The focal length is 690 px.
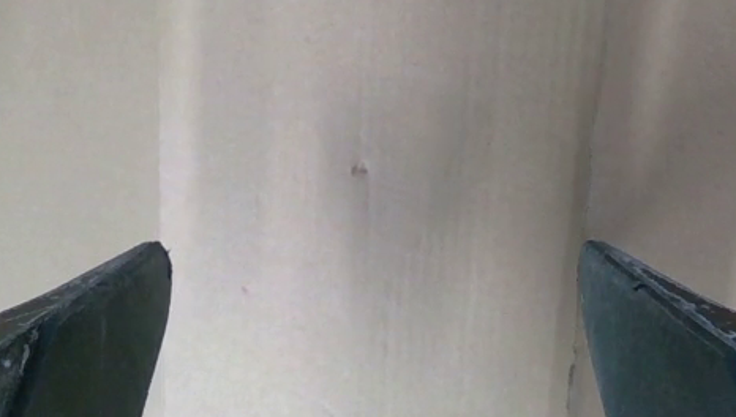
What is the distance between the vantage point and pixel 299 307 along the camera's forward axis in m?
0.218

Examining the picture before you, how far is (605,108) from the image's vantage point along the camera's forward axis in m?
0.177

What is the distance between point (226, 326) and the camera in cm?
23.1

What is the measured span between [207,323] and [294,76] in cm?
9.1

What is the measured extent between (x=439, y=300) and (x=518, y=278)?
0.024 metres

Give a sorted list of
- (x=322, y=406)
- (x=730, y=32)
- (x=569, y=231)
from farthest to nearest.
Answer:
(x=322, y=406) > (x=569, y=231) > (x=730, y=32)

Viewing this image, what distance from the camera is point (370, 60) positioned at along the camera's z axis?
0.621 feet

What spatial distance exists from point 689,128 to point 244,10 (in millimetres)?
129

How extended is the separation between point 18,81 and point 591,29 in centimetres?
21.1

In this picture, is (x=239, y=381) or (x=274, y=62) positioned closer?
(x=274, y=62)

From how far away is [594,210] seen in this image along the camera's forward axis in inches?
7.24

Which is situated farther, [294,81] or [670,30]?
[294,81]

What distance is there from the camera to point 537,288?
0.193m

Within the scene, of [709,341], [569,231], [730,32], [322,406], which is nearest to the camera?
[709,341]

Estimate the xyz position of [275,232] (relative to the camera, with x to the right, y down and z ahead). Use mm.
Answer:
(-28, 7, 215)

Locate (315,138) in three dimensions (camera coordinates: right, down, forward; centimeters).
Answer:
(-1.5, -2.1, 20.1)

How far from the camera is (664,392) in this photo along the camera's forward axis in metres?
0.104

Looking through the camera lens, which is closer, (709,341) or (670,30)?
(709,341)

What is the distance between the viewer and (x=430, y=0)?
0.180m

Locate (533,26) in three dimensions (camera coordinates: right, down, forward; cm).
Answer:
(4.3, -4.8, 17.4)

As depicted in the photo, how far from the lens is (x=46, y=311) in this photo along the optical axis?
0.102 meters

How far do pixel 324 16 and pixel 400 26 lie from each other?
0.022 meters

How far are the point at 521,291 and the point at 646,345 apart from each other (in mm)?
84
